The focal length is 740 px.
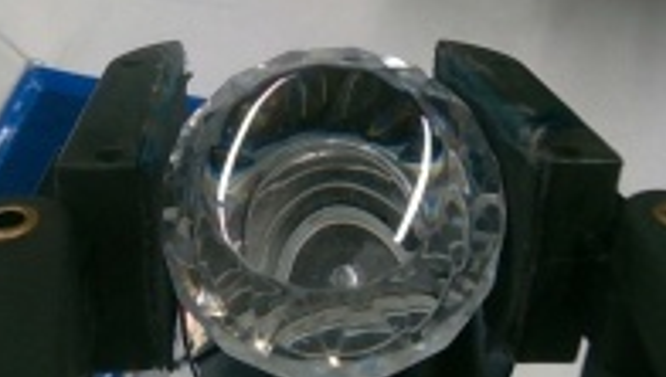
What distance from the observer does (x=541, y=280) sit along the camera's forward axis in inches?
3.55

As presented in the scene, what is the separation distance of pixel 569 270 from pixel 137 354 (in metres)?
0.053

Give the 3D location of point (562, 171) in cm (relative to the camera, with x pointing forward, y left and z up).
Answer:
(8.4, -2.5, 0.2)

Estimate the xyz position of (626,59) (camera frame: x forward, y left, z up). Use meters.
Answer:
(0.260, -0.100, 0.045)

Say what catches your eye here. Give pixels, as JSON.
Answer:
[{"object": "clear faceted knob", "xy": [324, 232]}]

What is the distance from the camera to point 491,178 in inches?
3.74

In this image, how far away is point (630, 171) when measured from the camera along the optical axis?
0.240m

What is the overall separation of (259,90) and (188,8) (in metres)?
0.206

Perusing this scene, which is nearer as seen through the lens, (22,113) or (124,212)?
(124,212)

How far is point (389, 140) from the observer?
0.101 meters

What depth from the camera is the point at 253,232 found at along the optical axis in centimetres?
9.7

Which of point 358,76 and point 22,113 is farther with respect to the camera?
point 22,113

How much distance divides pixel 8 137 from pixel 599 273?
0.711 feet

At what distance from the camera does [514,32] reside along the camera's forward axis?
270mm

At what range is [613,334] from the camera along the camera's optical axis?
8.5 cm

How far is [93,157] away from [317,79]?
34mm

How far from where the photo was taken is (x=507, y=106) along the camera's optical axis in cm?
9.7

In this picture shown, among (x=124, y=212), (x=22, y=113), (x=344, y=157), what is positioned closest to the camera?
(x=124, y=212)
